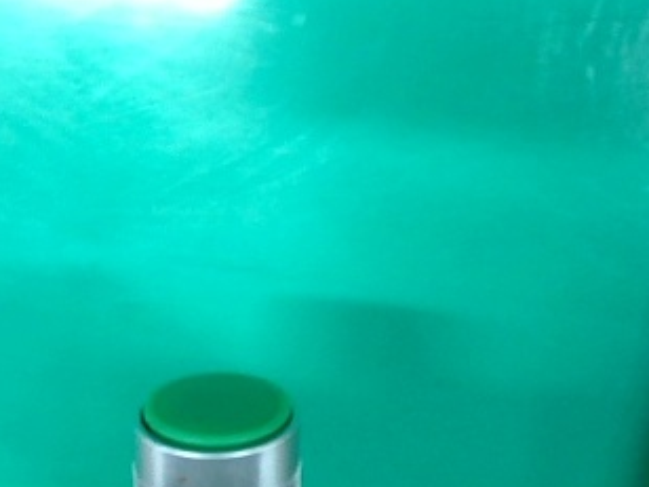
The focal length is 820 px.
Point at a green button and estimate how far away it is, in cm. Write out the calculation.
Location: (209, 410)
Edge pixels: (144, 412), (291, 412)
Apparent span = 291 - 144 = 147 px
Physical span ≈ 2.4 cm
Distance = focal length × physical span / apparent span = 820 × 2.4 / 147 = 13.4 cm
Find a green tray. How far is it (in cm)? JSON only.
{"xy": [26, 100], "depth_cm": 18.9}
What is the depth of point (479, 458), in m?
0.205
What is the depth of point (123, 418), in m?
0.212
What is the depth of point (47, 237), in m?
0.198
